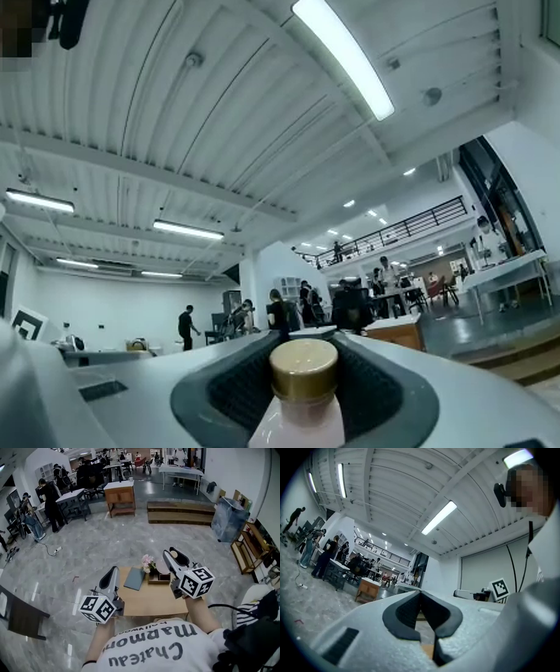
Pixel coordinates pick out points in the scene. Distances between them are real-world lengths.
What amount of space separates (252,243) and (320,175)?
251.6cm

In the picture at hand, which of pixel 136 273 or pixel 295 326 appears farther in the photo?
pixel 136 273

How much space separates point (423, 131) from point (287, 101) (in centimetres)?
182.4

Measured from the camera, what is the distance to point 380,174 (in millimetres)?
2407

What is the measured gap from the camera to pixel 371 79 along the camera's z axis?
111.2cm

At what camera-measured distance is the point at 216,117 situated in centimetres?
170.7

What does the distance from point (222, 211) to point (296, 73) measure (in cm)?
244.1

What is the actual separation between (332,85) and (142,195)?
2907mm

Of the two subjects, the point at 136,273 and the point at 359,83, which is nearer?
the point at 359,83

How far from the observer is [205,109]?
1.603 meters

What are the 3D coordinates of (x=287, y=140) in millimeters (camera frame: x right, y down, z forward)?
(70, -970, 2079)

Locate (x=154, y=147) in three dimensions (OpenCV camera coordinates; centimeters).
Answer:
(-142.4, -86.3, 186.3)

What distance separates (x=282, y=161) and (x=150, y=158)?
1.617 m

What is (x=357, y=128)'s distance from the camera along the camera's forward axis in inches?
66.25

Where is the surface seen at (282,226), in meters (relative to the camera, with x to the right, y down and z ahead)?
(0.048, 0.049, 3.755)

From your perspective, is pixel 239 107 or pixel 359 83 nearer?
pixel 359 83

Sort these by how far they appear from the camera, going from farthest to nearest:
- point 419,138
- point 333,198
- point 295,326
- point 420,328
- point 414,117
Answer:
1. point 295,326
2. point 333,198
3. point 419,138
4. point 414,117
5. point 420,328

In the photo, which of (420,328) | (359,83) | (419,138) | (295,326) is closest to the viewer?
(359,83)

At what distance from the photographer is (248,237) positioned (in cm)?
428.2

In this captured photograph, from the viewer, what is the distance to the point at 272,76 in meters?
1.400

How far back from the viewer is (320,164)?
8.083ft

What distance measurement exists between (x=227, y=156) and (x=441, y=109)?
269.0 centimetres

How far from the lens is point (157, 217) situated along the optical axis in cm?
315.0
